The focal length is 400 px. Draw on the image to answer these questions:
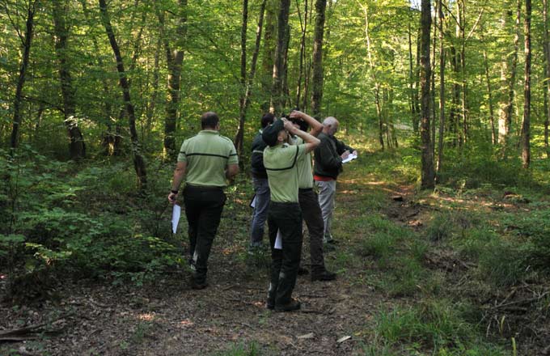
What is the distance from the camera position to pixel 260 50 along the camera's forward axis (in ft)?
53.3

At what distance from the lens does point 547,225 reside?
4.93 meters

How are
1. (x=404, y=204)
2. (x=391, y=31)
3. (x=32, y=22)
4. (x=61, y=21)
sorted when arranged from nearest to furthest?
(x=32, y=22) < (x=61, y=21) < (x=404, y=204) < (x=391, y=31)

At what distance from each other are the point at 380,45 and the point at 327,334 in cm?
2185

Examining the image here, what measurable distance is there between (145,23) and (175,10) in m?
1.16

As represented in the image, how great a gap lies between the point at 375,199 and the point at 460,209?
8.65ft

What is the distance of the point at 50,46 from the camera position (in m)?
8.53

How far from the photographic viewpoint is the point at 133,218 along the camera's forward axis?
6.23 metres

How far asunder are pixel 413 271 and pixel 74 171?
853 centimetres

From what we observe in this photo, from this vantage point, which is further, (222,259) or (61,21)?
(61,21)

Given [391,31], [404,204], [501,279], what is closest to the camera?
[501,279]

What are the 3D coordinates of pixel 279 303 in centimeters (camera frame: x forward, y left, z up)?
(453, -5, -142)

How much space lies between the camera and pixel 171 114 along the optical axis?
36.7 ft

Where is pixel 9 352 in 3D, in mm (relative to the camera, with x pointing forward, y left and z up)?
(3242, 2155, -1414)

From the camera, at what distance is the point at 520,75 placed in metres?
19.2

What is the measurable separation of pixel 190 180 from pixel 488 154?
45.6 feet

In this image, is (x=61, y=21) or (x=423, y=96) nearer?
(x=61, y=21)

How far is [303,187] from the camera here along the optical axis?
5.54 meters

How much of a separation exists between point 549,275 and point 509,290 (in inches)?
18.3

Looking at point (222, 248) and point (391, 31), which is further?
point (391, 31)

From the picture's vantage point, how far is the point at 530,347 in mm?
3654

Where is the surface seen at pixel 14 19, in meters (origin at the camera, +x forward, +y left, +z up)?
(7.48, 4.88, 2.96)

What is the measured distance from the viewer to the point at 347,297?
16.3ft
